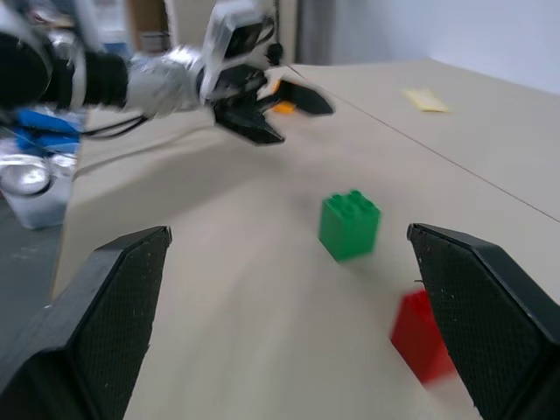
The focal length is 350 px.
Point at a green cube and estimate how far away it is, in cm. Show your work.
Pixel: (351, 218)
Edges: (345, 259), (353, 190)
Size in the image = sqrt((353 - 345)^2 + (259 - 190)^2) = 69 px
Real size: about 5.0 cm
Depth = focal length * real size / size in the image = 350 * 5.0 / 69 = 25.4 cm
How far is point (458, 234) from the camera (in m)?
0.084
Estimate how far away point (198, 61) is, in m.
0.343
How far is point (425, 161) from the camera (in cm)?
38.8
